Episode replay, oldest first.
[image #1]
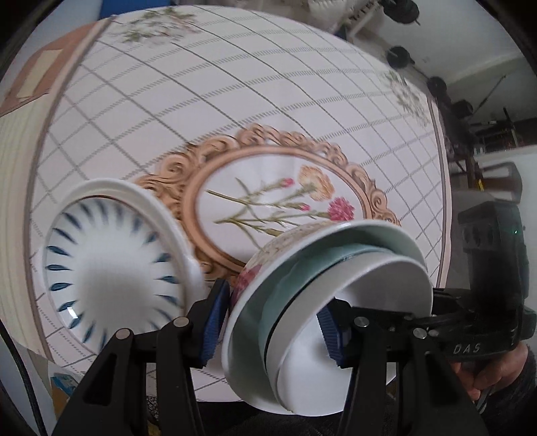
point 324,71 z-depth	10.5 inches
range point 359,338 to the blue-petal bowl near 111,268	9.0 inches
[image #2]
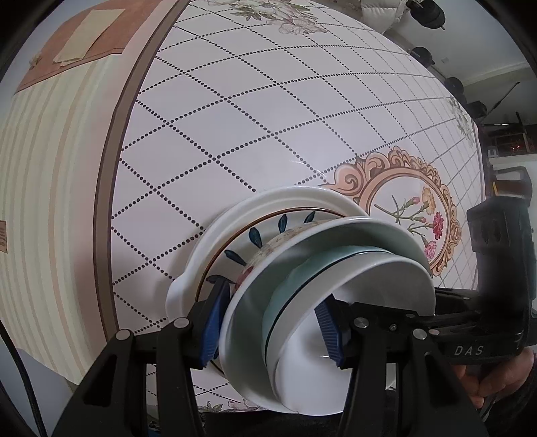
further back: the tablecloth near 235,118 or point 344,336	the tablecloth near 235,118
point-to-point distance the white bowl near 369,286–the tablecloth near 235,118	7.6 inches
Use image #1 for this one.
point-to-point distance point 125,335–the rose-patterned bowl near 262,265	2.9 inches
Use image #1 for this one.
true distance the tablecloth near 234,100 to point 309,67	6.0 inches
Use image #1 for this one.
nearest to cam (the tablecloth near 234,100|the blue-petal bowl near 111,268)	the blue-petal bowl
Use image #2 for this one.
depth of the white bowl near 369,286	5.4 inches
